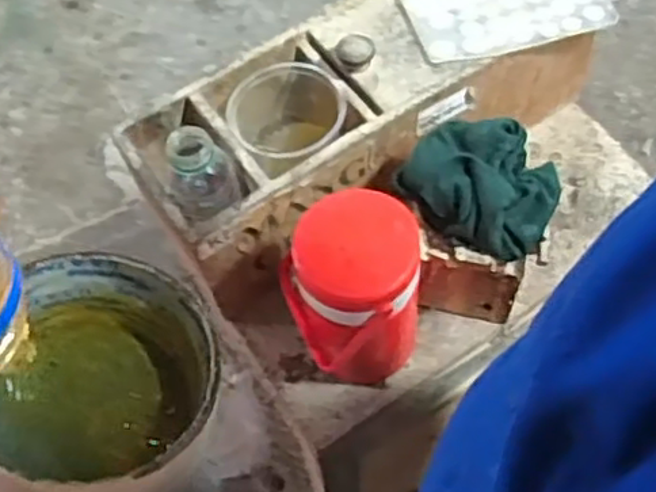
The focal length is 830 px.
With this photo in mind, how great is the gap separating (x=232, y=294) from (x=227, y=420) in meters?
0.226

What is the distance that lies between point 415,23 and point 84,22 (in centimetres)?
125.7

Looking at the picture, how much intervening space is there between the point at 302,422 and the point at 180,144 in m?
0.299

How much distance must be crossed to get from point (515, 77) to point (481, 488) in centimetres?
55.7

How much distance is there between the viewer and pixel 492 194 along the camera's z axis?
699 mm

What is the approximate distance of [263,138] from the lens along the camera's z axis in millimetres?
890

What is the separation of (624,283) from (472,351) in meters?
0.577

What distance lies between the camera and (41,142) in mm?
1723

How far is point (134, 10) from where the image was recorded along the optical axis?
1891 mm

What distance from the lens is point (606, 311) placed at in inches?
11.07

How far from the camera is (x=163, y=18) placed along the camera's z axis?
1.849 meters

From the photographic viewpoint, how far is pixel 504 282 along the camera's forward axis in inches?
30.30

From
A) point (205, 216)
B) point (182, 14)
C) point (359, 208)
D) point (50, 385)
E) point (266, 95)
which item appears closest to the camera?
point (50, 385)

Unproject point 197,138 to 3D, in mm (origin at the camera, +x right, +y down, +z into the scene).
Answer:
(-111, -92, 722)

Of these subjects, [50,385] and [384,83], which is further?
[384,83]

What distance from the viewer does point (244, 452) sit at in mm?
1027

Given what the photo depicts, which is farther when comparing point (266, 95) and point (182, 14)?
point (182, 14)

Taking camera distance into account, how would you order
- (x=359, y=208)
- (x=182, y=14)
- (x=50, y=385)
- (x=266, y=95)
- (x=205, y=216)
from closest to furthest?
(x=50, y=385) → (x=359, y=208) → (x=205, y=216) → (x=266, y=95) → (x=182, y=14)

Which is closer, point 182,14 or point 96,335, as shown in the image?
point 96,335

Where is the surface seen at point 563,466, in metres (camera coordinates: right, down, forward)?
(0.089, 0.083, 0.306)

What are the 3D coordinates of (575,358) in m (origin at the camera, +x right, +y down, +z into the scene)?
(0.088, 0.040, 0.287)

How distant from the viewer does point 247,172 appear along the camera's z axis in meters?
0.771

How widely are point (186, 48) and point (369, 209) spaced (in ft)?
4.126
